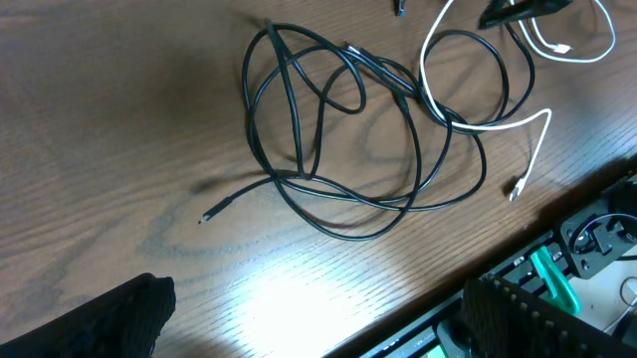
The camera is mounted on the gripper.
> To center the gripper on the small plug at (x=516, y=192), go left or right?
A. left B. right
B.
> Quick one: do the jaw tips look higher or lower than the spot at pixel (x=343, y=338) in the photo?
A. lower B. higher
B.
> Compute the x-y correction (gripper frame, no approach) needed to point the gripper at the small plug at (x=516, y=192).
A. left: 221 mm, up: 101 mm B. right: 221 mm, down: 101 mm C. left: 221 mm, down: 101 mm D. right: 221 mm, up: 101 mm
B.
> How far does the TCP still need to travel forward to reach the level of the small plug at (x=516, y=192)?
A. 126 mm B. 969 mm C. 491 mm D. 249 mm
D.
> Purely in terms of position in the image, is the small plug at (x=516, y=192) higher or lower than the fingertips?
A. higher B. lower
A.
